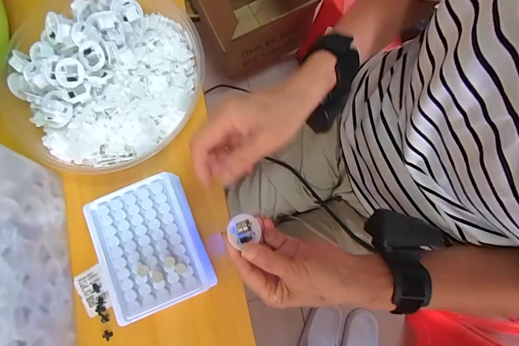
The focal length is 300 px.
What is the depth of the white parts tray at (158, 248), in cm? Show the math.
Edge pixels: (124, 187), (169, 306)
Real span: about 13.8 cm
Apparent span = sqrt((169 - 124)^2 + (306 - 187)^2) = 127 px
Depth = focal length * real span / apparent span = 300 * 13.8 / 127 = 32.6 cm
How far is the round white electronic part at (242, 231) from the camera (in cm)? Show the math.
Edge pixels: (241, 213), (241, 249)
Real span: about 3.4 cm
Apparent span = 249 - 213 = 36 px
Depth = focal length * real span / apparent span = 300 * 3.4 / 36 = 28.3 cm
